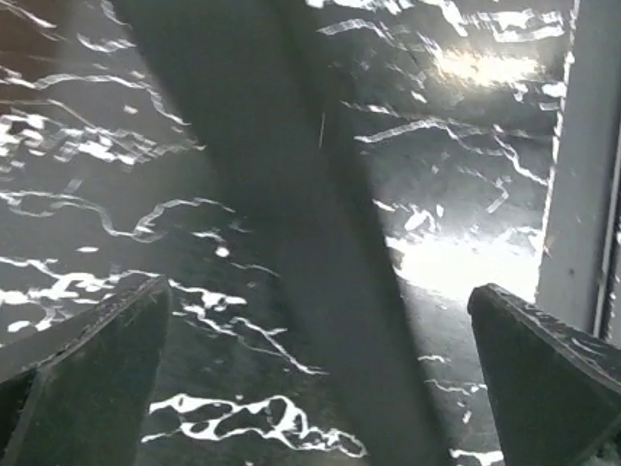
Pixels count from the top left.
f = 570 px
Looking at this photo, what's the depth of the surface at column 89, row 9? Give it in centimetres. 42.6 centimetres
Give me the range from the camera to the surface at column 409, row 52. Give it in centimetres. 37.7 centimetres
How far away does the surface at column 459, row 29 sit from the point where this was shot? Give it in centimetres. 37.4 centimetres
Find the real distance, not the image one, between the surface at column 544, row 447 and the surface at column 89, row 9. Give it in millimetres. 439 millimetres
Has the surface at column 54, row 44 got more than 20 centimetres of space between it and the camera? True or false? true
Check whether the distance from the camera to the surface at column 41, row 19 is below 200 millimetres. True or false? false
